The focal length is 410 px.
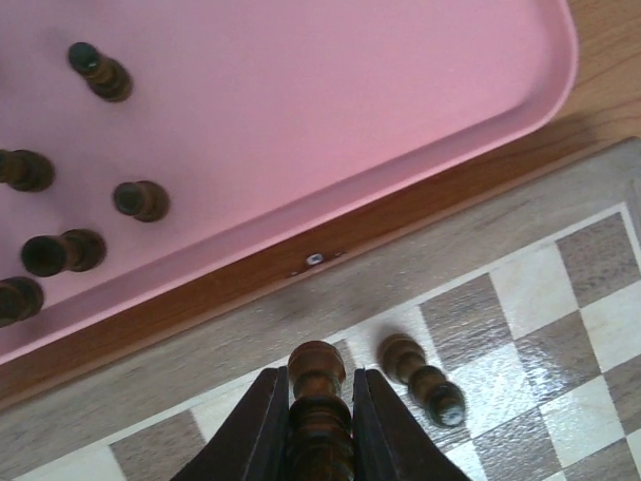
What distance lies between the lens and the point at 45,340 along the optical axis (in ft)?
0.484

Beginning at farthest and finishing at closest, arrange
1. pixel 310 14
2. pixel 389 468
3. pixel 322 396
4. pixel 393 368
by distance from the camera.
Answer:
pixel 310 14, pixel 393 368, pixel 322 396, pixel 389 468

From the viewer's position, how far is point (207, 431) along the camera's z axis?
0.148 m

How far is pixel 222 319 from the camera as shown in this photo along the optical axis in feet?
0.482

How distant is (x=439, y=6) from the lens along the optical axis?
174 millimetres

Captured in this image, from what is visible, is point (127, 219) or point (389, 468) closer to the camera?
point (389, 468)

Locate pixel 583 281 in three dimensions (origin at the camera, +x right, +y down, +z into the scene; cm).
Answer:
(10.6, 1.6, 16.5)

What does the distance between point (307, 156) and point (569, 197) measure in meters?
0.106

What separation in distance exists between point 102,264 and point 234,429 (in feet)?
0.408

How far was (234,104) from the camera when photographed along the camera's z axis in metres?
0.165

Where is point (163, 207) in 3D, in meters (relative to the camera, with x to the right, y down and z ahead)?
(-0.060, -0.013, 0.158)

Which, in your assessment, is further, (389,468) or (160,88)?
(160,88)

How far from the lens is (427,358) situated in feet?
0.516

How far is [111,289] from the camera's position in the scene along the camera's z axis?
15.9 cm

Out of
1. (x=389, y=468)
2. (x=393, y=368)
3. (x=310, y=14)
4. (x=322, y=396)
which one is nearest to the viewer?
(x=389, y=468)

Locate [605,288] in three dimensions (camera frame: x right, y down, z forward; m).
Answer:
(0.116, 0.020, 0.166)

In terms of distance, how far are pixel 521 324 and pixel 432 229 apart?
53mm

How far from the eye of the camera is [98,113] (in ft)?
0.519

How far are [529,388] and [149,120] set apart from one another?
0.185 m

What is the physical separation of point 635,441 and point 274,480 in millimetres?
191

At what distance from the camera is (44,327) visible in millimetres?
153

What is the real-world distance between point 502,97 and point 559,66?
0.083 ft

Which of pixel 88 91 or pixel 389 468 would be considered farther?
pixel 88 91
